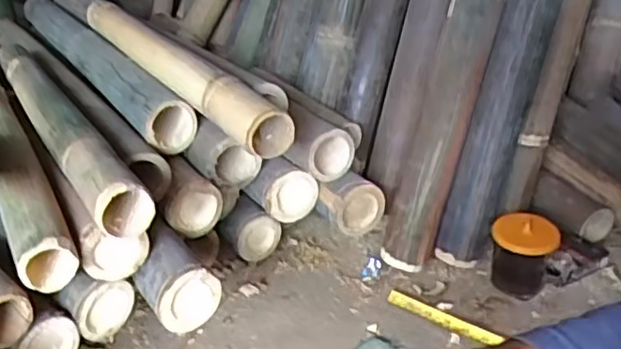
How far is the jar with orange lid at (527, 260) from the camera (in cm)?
85.0
